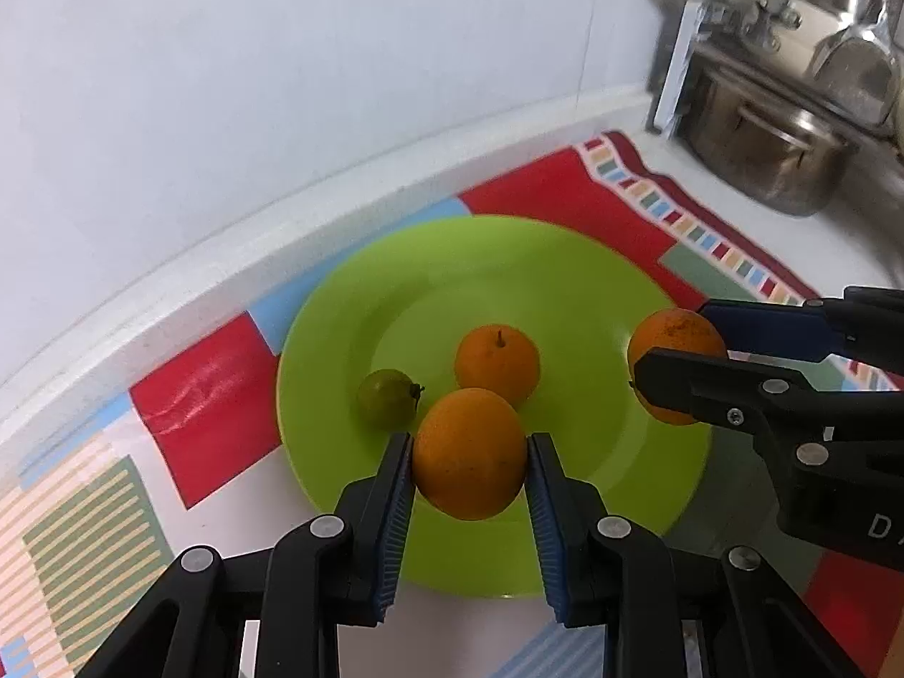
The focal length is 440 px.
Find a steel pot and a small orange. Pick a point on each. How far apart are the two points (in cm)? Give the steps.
Steel pot: pixel (767, 145), depth: about 31.1 cm
Small orange: pixel (468, 453), depth: about 10.2 cm
Offset in the image plane: about 33.9 cm
Depth offset = 31.1 - 10.2 = 20.9 cm
Straight-line distance = sqrt(offset in the image plane^2 + depth offset^2) = sqrt(33.9^2 + 20.9^2) = 39.8 cm
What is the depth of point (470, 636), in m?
0.148
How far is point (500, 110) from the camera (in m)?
0.288
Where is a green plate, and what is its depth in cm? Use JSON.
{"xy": [401, 304], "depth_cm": 23.9}
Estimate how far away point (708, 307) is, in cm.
14.1
